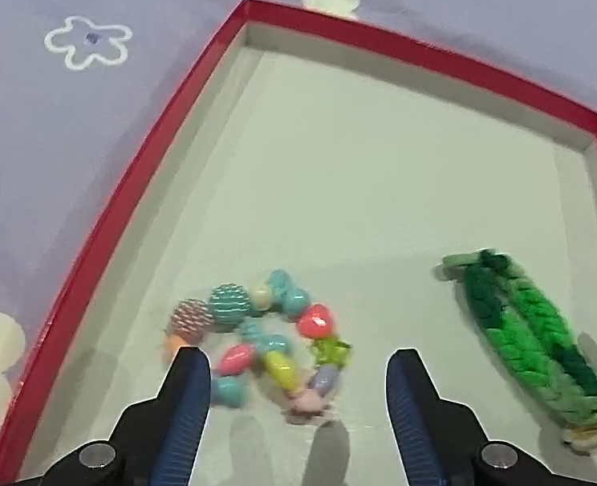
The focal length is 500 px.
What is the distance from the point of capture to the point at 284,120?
0.723 ft

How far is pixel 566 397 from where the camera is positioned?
0.508 feet

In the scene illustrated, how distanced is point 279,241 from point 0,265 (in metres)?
0.10

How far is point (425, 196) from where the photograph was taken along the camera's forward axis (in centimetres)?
21.2

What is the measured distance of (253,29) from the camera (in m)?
0.24

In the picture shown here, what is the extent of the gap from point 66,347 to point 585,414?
6.97 inches

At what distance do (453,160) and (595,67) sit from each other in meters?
0.17

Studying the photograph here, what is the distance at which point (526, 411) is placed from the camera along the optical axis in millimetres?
164

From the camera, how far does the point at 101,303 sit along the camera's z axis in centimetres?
15.1

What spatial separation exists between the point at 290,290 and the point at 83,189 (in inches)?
3.34

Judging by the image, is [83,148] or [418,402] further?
[83,148]

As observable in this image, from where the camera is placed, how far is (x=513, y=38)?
0.917ft

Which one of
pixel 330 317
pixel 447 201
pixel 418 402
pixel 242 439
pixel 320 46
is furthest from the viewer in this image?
pixel 320 46

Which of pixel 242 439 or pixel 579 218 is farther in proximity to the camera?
pixel 579 218

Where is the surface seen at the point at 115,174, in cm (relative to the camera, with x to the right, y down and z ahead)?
(-7.0, -2.6, 17.9)

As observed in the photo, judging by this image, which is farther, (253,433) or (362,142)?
(362,142)

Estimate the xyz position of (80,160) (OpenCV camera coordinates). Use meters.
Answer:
(-0.084, -0.032, 0.178)

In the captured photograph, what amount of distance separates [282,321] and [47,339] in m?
0.08

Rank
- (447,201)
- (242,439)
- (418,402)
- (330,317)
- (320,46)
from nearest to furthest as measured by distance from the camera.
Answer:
(418,402), (242,439), (330,317), (447,201), (320,46)

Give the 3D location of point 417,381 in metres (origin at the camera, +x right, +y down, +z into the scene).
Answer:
(0.026, 0.030, 0.102)

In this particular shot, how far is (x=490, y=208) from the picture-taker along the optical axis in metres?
0.22

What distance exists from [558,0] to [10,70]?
36.6 cm

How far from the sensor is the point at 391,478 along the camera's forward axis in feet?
0.47
